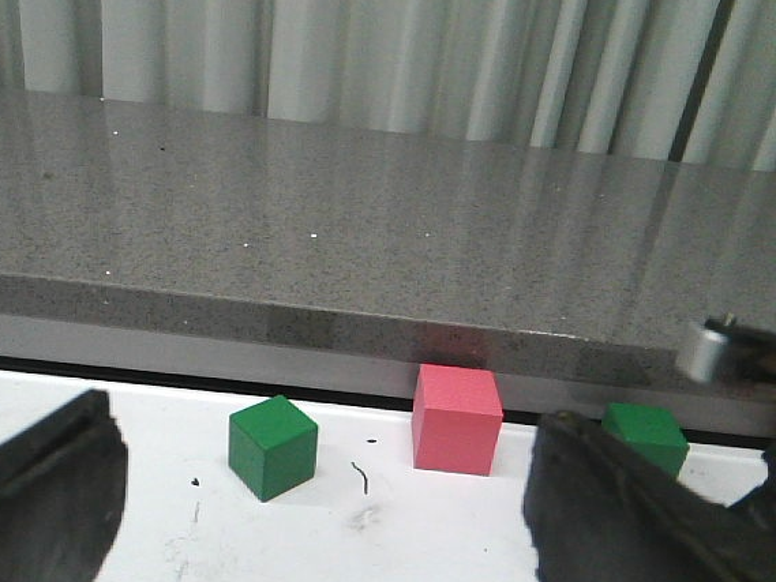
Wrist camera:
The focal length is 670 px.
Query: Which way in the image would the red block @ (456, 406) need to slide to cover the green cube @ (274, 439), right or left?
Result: left
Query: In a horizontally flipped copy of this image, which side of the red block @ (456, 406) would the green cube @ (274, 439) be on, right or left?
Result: right
